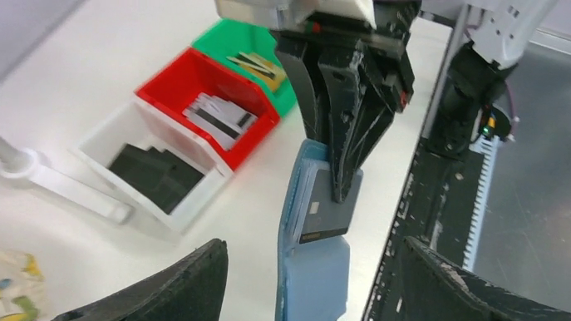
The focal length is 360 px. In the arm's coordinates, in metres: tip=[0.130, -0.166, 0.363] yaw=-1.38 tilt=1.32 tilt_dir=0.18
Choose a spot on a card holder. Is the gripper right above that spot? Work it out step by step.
Card holder: at (312, 262)
Spot straight below the gripper: (306, 297)
Error right in the image: about 0.005 m
Error up in the image: about 0.026 m
Image right, in the arm's axes = (cos(yaw), sin(yaw)) = (cos(-1.38), sin(-1.38)) = (0.190, -0.982)
Image up, in the arm's axes = (-sin(yaw), cos(yaw)) = (0.982, 0.190)
Move = error right * image right + error up * image up = 0.005 * (0.190, -0.982) + 0.026 * (0.982, 0.190) = (0.026, 0.000) m
New position = tip + move = (0.130, -0.166) + (0.026, 0.000) = (0.156, -0.166) m
Distance to move = sqrt(0.026^2 + 0.000^2) = 0.026 m
Lined up (within 0.02 m)? 0.026 >= 0.02, so no
